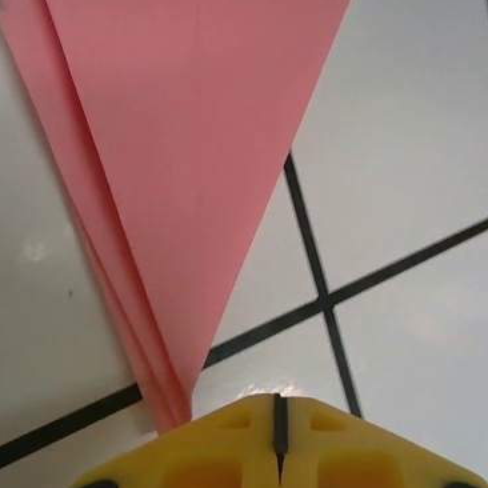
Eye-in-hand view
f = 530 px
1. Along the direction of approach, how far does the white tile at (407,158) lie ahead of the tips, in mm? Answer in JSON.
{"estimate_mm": 81}
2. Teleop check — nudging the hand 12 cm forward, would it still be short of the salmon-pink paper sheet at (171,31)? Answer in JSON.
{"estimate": false}
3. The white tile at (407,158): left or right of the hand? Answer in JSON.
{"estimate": "right"}
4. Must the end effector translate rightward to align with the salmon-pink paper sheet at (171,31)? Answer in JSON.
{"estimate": false}
